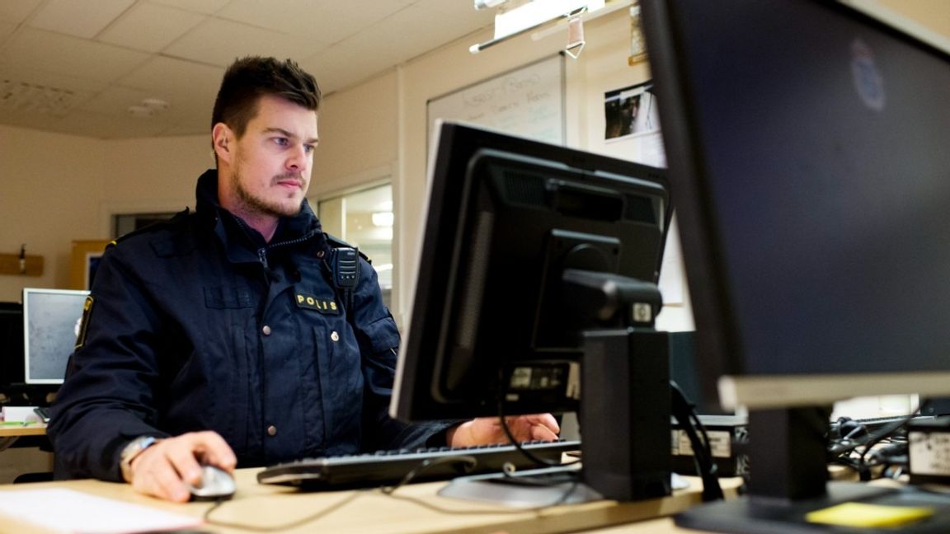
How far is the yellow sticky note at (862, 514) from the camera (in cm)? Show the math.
Edges: (808, 512), (923, 519)
True span ≈ 10.3 cm
Span in the image = √((923 - 808)² + (519 - 512)²) = 115 px
Focal length ≈ 850 px
Distance from the camera = focal length · true span / span in the image = 850 · 10.3 / 115 = 76.1 cm
